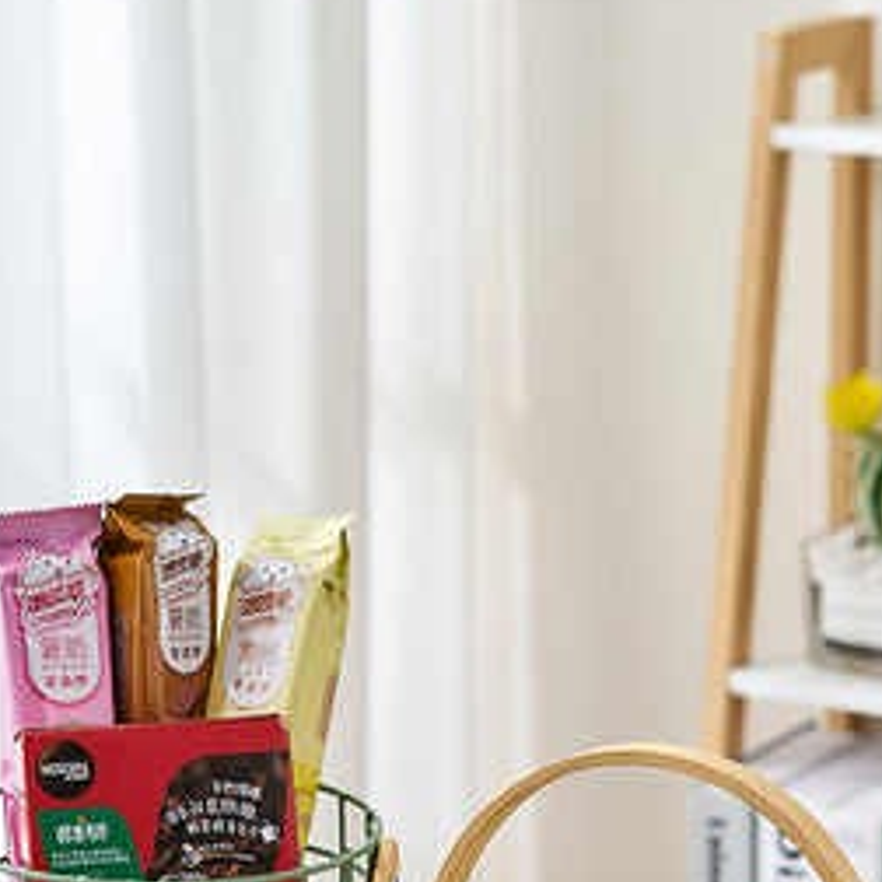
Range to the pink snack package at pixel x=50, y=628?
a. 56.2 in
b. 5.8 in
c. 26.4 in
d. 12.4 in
a.
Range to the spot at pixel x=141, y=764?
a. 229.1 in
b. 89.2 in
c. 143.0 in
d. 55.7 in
d.
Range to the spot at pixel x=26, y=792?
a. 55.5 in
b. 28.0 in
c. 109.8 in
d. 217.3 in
a.
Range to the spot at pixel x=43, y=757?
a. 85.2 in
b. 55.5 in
b.
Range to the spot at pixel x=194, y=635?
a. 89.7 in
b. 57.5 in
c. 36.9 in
b.
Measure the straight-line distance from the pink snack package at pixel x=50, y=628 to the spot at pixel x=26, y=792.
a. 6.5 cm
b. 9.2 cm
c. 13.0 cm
a.
